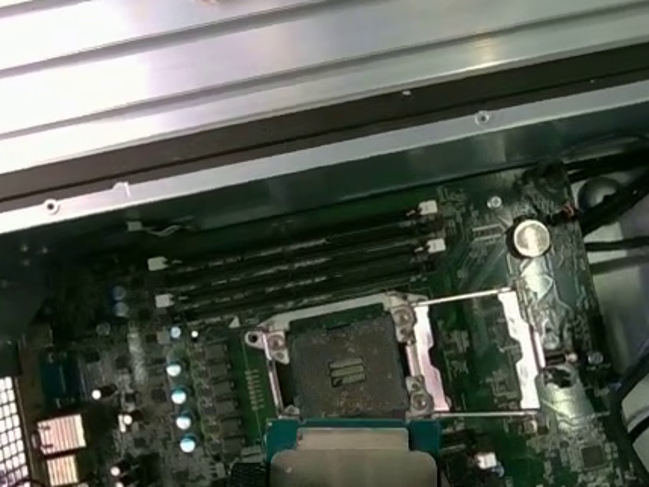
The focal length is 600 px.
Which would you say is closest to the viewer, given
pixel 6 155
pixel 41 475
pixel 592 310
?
pixel 41 475

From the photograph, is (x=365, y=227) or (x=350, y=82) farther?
(x=350, y=82)

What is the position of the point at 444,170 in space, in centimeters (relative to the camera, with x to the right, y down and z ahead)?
(6.0, -3.7, 30.2)

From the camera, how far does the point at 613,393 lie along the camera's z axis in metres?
0.310

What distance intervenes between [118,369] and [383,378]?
0.145m

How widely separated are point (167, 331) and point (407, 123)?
201 millimetres

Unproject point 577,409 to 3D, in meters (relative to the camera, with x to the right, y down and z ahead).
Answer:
(0.137, 0.090, 0.326)

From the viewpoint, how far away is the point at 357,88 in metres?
0.359

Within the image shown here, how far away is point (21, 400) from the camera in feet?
0.965

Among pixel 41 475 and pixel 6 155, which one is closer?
pixel 41 475

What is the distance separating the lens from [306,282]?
0.331m

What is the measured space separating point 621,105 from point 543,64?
0.027m

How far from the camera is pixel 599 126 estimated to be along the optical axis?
269 mm

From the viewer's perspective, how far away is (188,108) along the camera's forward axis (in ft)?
1.183

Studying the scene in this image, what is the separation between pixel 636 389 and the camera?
34.0 centimetres

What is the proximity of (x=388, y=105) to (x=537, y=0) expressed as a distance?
0.233 m

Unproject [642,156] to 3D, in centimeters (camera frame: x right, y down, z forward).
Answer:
(18.5, -5.1, 35.1)

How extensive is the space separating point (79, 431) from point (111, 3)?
0.828 ft

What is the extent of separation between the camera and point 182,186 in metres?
0.187

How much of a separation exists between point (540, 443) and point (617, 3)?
0.263 metres

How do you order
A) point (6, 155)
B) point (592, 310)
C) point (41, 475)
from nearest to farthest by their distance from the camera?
point (41, 475)
point (592, 310)
point (6, 155)

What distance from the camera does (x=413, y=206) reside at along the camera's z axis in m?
0.331
